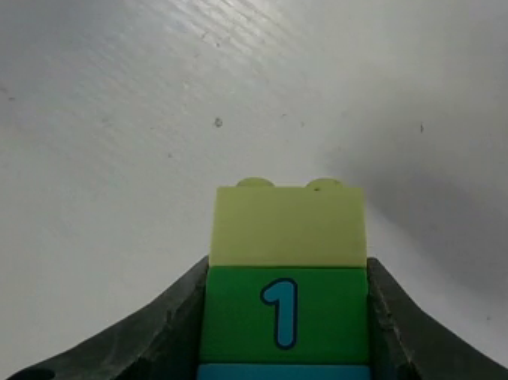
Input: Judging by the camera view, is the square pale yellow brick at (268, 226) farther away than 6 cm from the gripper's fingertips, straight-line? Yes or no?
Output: no
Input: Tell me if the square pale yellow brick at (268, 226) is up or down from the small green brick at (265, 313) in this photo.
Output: up
